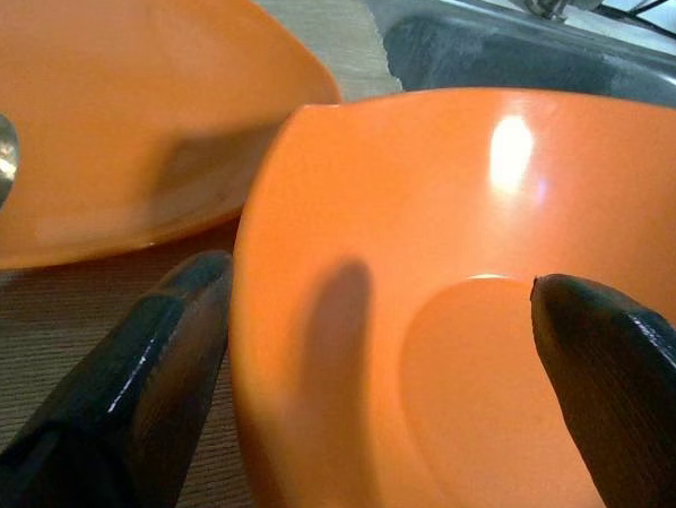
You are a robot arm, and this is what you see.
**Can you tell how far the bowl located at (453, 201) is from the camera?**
About 16.8 cm

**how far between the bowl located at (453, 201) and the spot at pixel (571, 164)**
About 4.9 cm

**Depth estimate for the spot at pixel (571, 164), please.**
About 17.3 cm

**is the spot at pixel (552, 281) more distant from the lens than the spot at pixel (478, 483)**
No

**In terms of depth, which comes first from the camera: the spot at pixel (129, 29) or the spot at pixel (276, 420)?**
The spot at pixel (276, 420)

